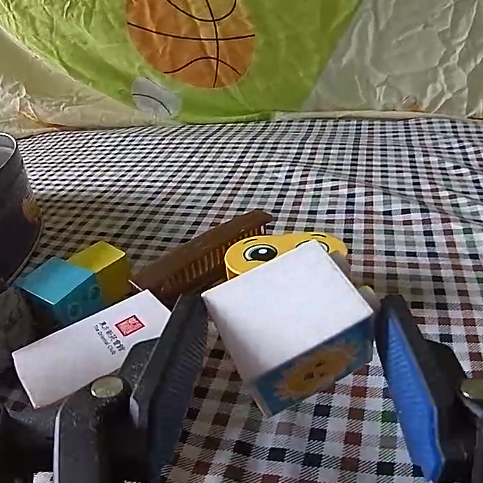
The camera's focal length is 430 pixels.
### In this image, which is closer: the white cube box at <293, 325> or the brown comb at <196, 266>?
the white cube box

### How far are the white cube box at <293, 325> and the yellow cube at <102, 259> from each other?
16 centimeters

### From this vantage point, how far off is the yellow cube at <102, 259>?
23 centimeters

